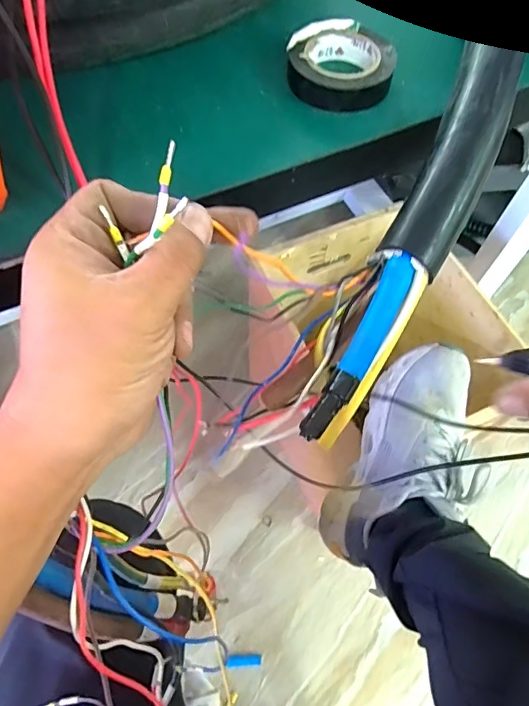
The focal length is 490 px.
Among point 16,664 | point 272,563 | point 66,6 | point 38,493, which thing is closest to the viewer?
point 38,493

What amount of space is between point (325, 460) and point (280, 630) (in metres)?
0.324

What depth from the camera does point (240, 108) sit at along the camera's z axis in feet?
1.104

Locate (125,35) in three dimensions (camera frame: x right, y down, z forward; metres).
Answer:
(-0.093, -0.213, 0.329)

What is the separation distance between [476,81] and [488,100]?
0.071 feet

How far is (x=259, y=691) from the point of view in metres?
0.874

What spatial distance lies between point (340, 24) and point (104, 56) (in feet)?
0.547

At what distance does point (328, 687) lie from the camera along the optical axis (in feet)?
2.925

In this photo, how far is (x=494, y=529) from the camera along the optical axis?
3.377 ft

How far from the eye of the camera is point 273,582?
37.67 inches

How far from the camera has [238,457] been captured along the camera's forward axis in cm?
25.4

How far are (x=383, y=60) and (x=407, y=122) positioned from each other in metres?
0.047

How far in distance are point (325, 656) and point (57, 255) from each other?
3.161 feet

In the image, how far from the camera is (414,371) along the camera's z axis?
0.534 meters

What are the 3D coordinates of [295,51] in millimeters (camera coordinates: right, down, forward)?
(22, -208, 338)

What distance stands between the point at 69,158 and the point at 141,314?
13.3 cm

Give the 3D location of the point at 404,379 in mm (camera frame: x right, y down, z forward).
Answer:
(153, 29, 536)

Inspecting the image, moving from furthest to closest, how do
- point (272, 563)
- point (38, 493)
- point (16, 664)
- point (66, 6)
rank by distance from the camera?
point (272, 563)
point (16, 664)
point (66, 6)
point (38, 493)

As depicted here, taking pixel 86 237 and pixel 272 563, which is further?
pixel 272 563

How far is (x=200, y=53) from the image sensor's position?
35.9 cm

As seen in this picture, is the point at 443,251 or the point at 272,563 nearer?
the point at 443,251

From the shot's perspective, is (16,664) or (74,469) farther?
(16,664)
